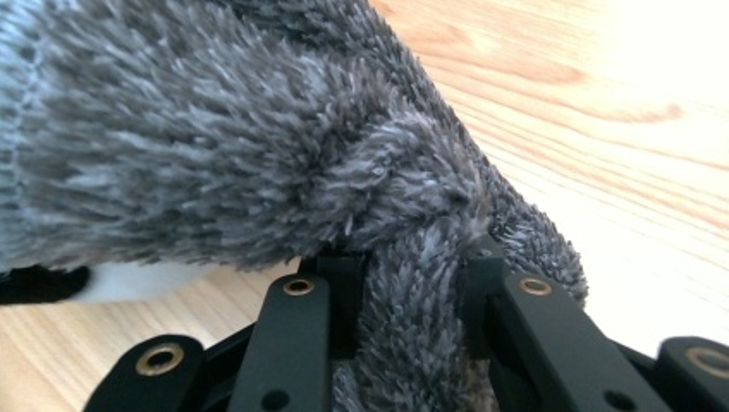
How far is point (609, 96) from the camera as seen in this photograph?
0.432 feet

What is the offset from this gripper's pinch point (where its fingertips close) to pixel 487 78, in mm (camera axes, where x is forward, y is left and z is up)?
(33, -40, 56)

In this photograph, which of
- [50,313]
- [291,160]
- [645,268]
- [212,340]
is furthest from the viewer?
[50,313]

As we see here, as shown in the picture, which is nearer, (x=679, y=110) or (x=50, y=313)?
(x=679, y=110)

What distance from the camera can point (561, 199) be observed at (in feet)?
0.409

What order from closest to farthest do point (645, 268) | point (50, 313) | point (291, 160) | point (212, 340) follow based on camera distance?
point (291, 160) → point (645, 268) → point (212, 340) → point (50, 313)

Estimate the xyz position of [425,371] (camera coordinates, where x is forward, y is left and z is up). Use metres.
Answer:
(0.073, -0.012, -0.033)

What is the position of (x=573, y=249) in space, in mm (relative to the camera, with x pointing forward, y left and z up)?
(112, -63, -13)

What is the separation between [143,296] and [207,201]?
4.54 inches

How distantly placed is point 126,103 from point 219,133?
0.014m

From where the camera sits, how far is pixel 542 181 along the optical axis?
128mm

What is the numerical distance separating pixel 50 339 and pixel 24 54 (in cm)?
15.6

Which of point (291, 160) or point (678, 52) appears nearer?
point (291, 160)

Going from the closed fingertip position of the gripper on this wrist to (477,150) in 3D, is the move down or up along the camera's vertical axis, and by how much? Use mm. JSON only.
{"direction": "up", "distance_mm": 22}

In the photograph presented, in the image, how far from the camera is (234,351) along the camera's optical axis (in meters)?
0.066

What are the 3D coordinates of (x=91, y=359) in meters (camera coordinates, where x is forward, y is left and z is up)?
(0.150, 0.110, -0.062)

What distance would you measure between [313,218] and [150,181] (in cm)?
2.8

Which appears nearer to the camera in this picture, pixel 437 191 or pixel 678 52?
pixel 437 191

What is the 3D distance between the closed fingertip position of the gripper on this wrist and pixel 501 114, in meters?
0.065

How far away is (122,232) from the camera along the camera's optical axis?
0.061 metres

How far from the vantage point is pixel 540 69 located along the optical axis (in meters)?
0.141

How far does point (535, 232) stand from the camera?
9.4cm

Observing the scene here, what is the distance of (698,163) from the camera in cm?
11.8

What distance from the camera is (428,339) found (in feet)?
0.241

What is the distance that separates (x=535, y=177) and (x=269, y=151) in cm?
9.9

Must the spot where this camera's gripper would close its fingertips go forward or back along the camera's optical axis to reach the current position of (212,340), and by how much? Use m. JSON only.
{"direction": "forward", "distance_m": 0.026}
